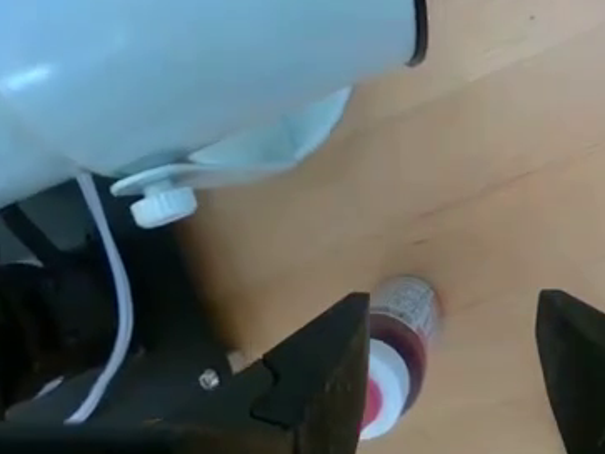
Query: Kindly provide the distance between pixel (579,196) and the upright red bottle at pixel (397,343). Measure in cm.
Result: It's about 11.7 centimeters.
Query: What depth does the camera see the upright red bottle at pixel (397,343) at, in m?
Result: Close to 0.167 meters.
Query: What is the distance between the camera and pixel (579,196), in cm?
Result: Estimated at 22.1 centimeters.
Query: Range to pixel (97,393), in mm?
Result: 266 millimeters, roughly.
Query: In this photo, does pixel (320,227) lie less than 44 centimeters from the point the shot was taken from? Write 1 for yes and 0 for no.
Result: 1
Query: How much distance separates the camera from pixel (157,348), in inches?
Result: Approximately 10.5 inches.
